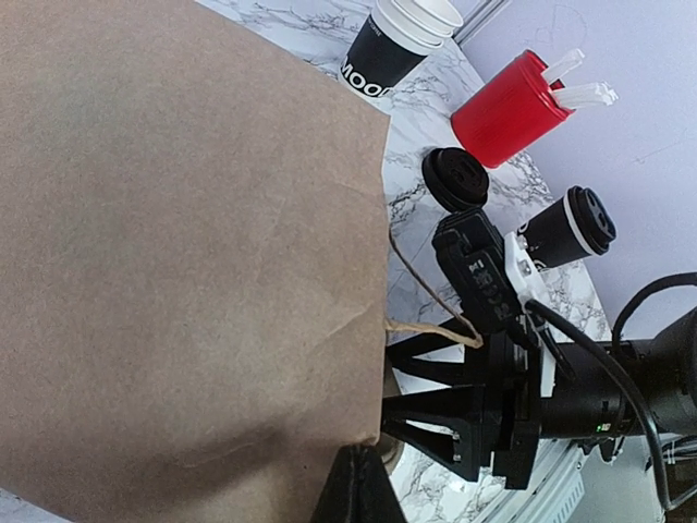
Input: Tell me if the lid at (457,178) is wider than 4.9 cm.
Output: yes
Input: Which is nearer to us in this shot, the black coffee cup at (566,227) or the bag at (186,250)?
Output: the bag
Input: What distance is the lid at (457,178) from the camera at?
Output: 39.4 cm
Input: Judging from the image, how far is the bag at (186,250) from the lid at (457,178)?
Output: 34.4 cm
